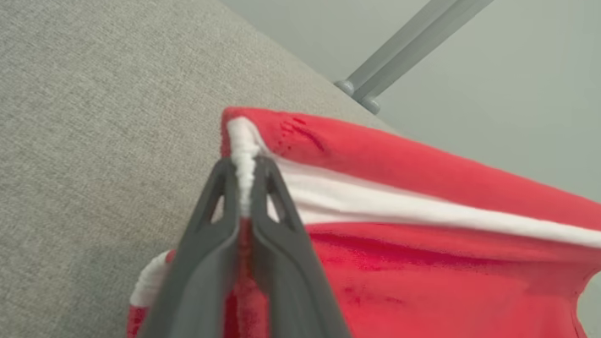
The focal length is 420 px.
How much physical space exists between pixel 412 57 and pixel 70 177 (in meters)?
0.630

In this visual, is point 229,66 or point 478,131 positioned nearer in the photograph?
point 229,66

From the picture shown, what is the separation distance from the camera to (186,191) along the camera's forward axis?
173 mm

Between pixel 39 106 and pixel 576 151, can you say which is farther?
pixel 576 151

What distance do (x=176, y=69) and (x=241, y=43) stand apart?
0.083 meters

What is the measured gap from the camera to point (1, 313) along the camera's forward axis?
10.6 centimetres

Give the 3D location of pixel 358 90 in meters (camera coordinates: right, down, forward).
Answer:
(0.098, -0.134, 0.726)

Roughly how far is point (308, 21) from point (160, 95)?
487 mm

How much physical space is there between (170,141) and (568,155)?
82.9 centimetres

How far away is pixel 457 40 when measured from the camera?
0.667 meters

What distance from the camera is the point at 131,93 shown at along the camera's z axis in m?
0.183

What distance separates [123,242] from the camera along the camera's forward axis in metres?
0.142

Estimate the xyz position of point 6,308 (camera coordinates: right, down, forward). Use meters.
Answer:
(-0.084, 0.041, 0.108)

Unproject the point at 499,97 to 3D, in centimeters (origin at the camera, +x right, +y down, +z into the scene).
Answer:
(32.4, -11.9, 73.4)

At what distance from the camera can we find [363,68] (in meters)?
0.695

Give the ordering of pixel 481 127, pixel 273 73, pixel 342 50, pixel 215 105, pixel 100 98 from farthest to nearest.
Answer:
pixel 481 127
pixel 342 50
pixel 273 73
pixel 215 105
pixel 100 98

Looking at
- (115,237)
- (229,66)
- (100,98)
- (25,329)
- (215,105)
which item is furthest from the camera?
(229,66)

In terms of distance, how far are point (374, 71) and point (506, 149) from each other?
30.0 cm

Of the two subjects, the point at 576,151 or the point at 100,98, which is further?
the point at 576,151

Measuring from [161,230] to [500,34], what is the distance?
25.67 inches

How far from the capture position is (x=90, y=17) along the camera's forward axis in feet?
0.636

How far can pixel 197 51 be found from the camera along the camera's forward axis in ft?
0.786

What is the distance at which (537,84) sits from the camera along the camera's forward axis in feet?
2.351
